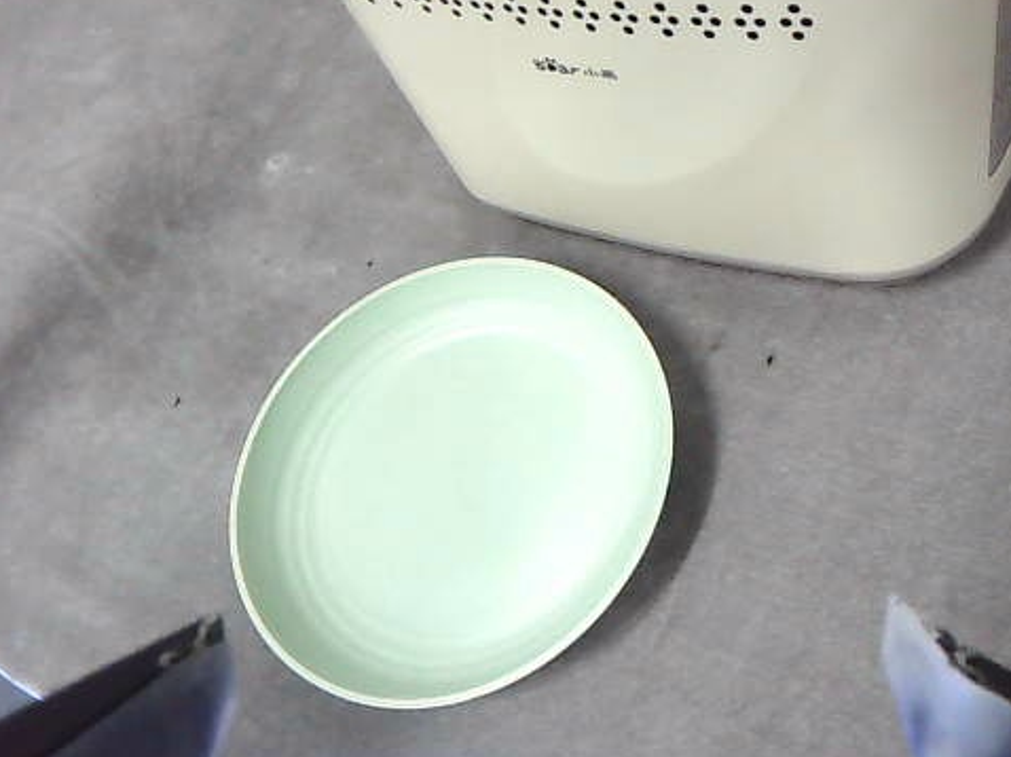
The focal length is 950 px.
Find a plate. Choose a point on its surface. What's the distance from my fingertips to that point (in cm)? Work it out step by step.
Where the fingertips would meet: at (568, 641), depth ≈ 13.4 cm
Plate: at (451, 481), depth ≈ 41.3 cm
Ahead = object depth − fingertip depth = 41.3 − 13.4 = 27.9 cm
Right of the fingertips ≈ -5.1 cm
Down from the fingertips ≈ -1.6 cm
Total distance = √(ahead² + right² + down²) = √(27.9² + (-5.1)² + (-1.6)²) = 28.4 cm
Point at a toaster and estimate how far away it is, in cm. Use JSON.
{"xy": [722, 102], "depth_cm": 30.5}
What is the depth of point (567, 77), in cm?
32.4
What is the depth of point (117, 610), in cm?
45.3
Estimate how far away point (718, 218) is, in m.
0.370
